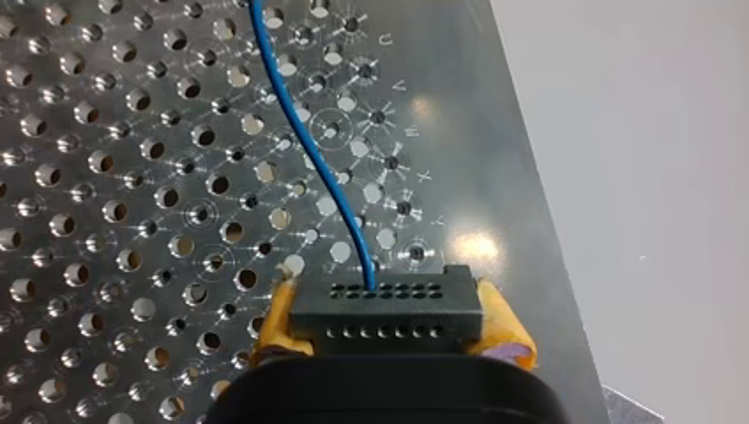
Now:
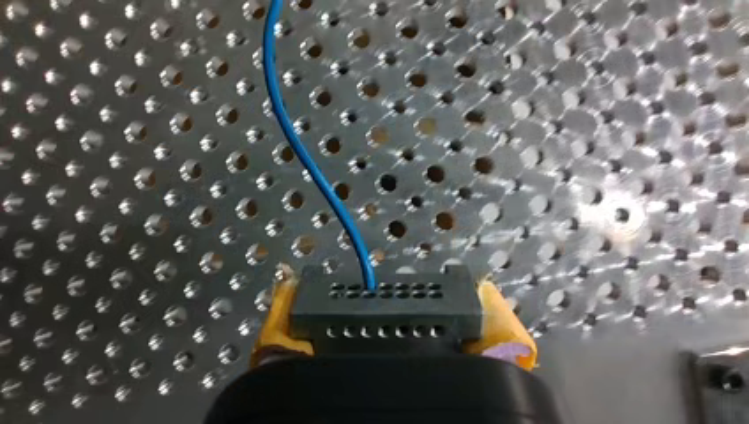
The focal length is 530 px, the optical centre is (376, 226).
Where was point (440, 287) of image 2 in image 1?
on the gripper
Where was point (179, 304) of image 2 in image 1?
out of view
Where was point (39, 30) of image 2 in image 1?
out of view
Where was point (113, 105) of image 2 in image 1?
out of view
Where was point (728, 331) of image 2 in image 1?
out of view
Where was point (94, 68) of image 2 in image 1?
out of view
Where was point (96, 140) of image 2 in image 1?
out of view
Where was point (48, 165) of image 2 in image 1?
out of view
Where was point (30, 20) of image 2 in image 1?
out of view
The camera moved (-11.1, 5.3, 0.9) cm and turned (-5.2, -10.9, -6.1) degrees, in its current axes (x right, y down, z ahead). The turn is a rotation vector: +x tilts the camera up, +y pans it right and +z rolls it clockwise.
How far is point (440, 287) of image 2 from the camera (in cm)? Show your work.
Same point in image 1: it moves with the camera, so can't triangulate
Depth by eye: about 12.0 cm
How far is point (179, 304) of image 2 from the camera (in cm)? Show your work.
Same point in image 1: out of view, so can't triangulate
Depth by eye: about 22.8 cm
